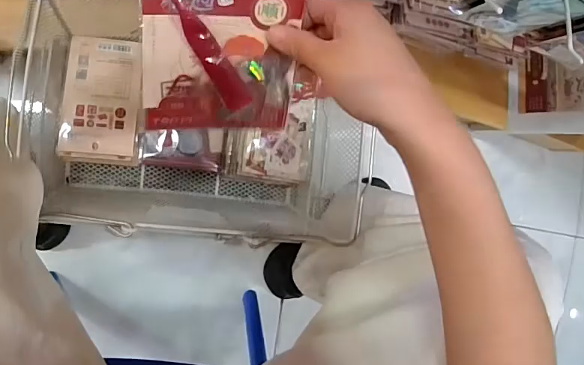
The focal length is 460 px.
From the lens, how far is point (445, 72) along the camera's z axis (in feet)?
2.433

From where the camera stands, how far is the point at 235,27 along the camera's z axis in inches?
10.87

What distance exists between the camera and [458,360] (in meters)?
0.268

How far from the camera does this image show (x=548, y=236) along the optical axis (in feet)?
3.175

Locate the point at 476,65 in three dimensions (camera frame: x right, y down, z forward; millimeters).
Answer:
(325, -208, 741)

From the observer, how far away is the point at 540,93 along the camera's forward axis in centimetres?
75.3

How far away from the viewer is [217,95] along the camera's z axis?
300 mm

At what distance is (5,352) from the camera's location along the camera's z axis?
245 mm

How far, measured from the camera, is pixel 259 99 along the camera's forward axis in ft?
1.018

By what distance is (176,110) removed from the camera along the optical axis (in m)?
0.298
